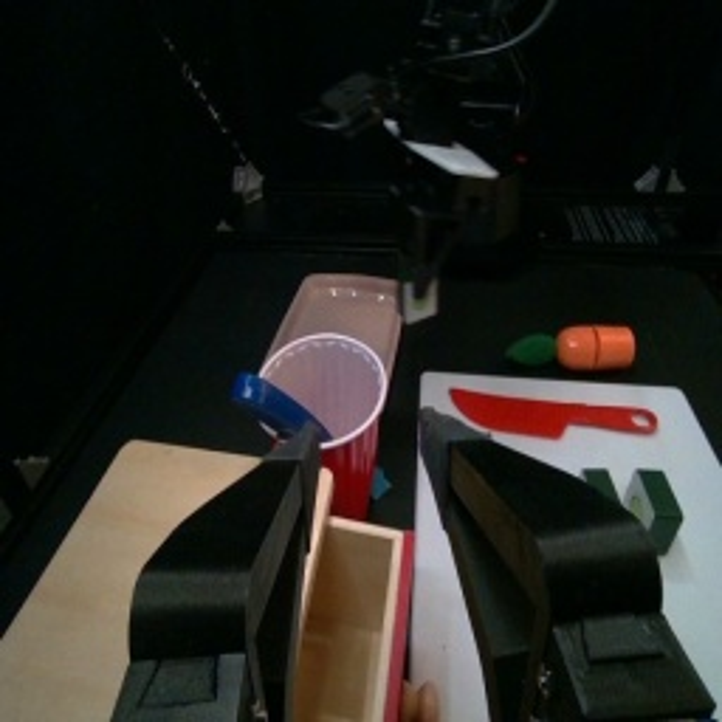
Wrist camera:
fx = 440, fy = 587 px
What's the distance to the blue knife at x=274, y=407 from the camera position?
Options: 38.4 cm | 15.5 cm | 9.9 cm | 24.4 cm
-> 24.4 cm
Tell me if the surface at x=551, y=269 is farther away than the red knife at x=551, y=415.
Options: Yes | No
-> Yes
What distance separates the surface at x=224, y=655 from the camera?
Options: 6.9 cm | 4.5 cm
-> 6.9 cm
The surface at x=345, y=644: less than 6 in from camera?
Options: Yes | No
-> No
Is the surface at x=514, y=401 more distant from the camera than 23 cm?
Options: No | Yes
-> Yes
